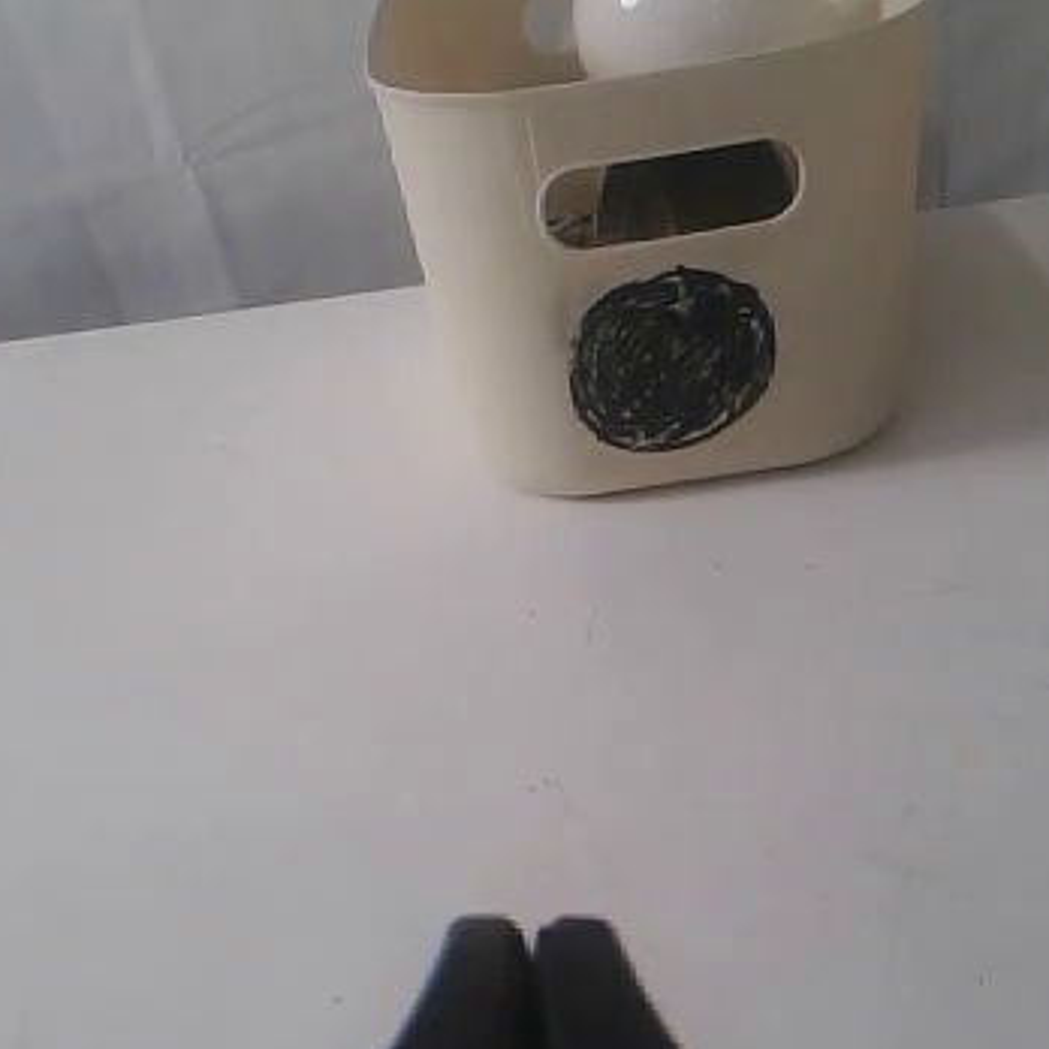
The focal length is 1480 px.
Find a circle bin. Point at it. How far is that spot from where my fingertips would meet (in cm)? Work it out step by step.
Where the fingertips would meet: pixel (532, 1025), depth ≈ 12.0 cm
Circle bin: pixel (489, 308), depth ≈ 46.6 cm
Ahead = object depth − fingertip depth = 46.6 − 12.0 = 34.6 cm
Right of the fingertips ≈ -0.9 cm
Down from the fingertips ≈ -13.3 cm
Straight-line distance = √(ahead² + right² + down²) = √(34.6² + (-0.9)² + (-13.3)²) = 37.1 cm
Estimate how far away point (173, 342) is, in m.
0.695
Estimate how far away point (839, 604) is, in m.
0.444
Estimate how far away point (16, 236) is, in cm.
76.6
